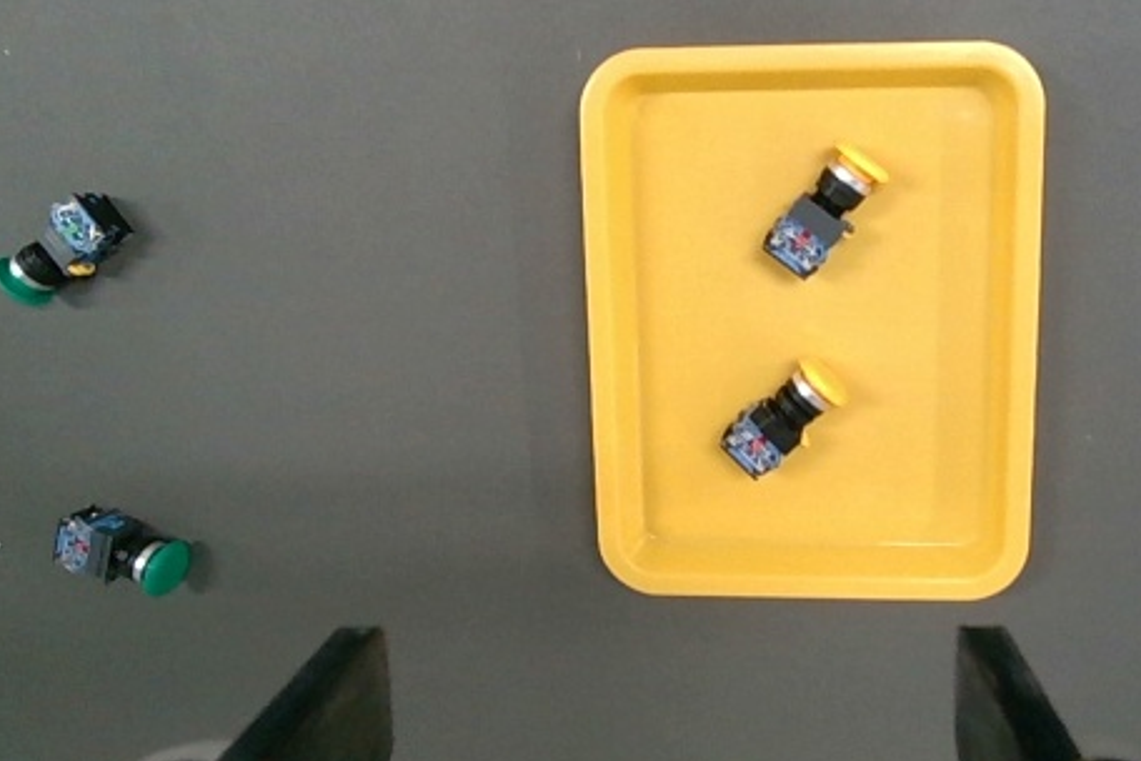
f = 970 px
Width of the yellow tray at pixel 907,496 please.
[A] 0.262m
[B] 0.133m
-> A
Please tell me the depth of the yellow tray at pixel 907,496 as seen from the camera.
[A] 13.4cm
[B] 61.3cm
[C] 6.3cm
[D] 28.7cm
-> B
